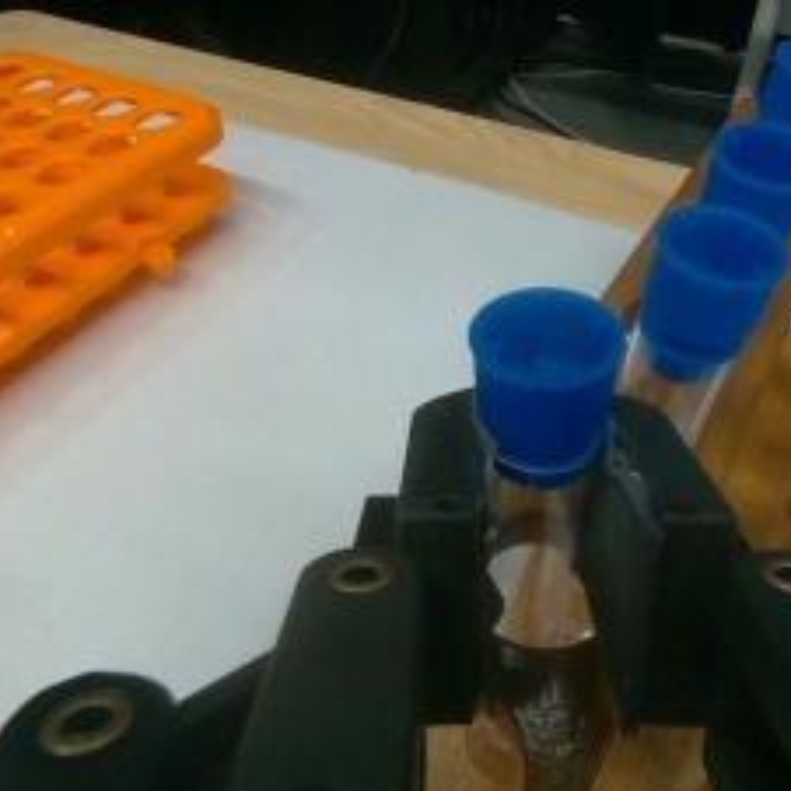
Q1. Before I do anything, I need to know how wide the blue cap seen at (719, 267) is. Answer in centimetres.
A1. approximately 1.2 centimetres

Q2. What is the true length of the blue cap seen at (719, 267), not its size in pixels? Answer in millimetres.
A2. approximately 18 millimetres

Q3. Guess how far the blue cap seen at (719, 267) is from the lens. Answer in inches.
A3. approximately 3.2 inches

